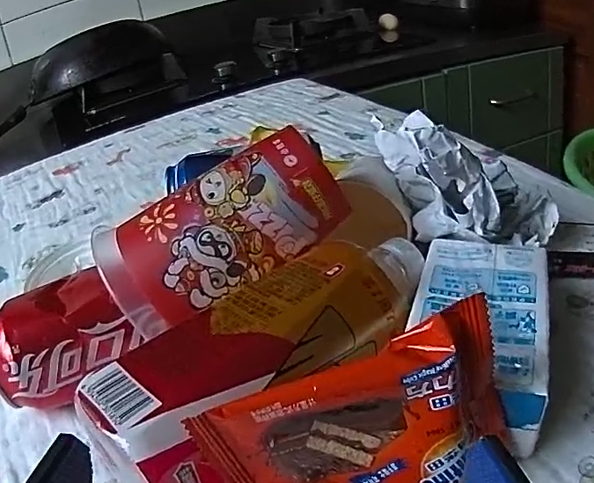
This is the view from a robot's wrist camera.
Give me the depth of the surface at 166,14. 47.7 inches
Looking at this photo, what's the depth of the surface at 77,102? 40.3 inches
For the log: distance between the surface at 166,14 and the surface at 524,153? 35.6 inches
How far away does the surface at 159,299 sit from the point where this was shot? 9.6 inches
